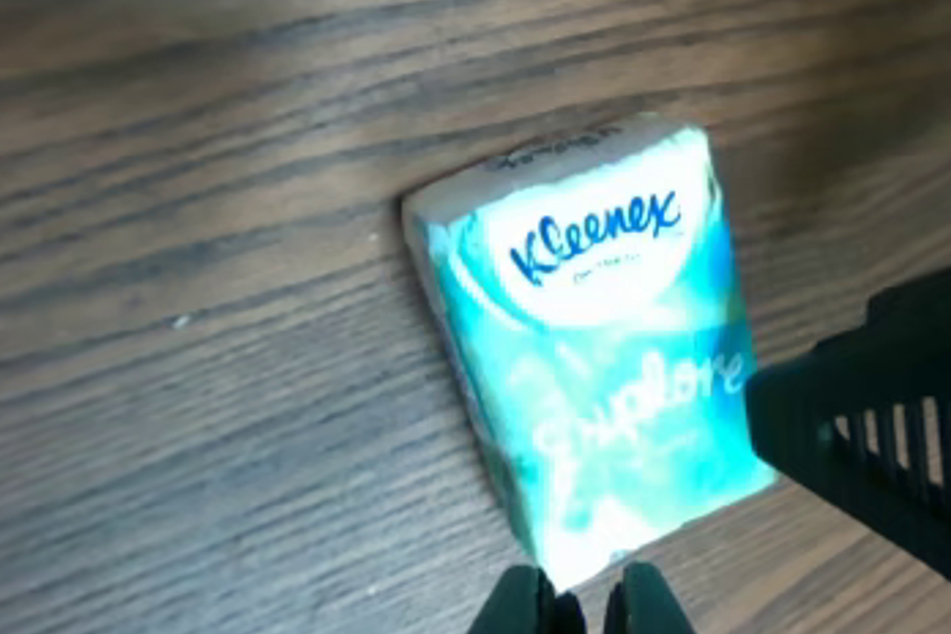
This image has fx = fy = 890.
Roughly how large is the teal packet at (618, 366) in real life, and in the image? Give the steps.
Real span ≈ 7.5 cm
Endpoints: (541, 144), (674, 526)
Span in the image = √((674 − 541)² + (526 − 144)²) = 404 px
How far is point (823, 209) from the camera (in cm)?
19.5
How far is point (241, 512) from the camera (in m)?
0.16
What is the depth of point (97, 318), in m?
0.14
